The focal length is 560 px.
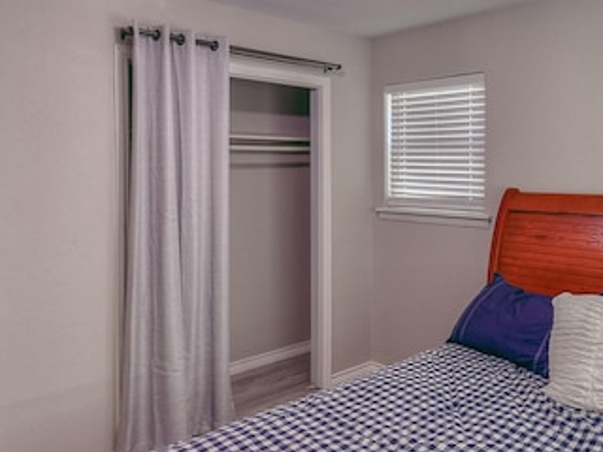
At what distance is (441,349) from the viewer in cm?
268

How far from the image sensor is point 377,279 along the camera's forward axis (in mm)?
4086

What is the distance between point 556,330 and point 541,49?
160 centimetres

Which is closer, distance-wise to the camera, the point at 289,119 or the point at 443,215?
the point at 443,215

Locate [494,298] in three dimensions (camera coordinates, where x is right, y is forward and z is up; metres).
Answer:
(0.95, 2.64, -0.36)

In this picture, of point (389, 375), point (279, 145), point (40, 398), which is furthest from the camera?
point (279, 145)

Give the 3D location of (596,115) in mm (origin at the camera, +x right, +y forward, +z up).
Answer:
(1521, 2632, 566)

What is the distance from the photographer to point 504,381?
2.22 m

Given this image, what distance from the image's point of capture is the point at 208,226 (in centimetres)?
326

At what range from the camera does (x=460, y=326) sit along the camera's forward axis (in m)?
2.72

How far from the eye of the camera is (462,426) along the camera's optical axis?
187 cm

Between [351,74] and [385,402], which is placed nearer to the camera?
[385,402]

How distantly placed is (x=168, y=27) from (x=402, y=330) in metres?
2.43

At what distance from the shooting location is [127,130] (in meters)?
3.06

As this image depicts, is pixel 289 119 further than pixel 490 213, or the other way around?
pixel 289 119

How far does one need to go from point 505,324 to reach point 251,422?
121 centimetres

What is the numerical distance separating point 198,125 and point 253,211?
4.64 feet

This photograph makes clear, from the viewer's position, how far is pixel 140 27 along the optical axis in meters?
2.95

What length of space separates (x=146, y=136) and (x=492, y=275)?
1.95 metres

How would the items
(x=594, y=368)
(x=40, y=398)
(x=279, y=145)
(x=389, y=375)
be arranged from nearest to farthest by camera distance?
(x=594, y=368) → (x=389, y=375) → (x=40, y=398) → (x=279, y=145)

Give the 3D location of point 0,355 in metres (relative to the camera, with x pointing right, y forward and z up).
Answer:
(-1.29, 2.81, -0.56)

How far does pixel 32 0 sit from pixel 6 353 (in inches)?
62.6

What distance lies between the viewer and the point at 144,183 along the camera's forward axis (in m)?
3.01
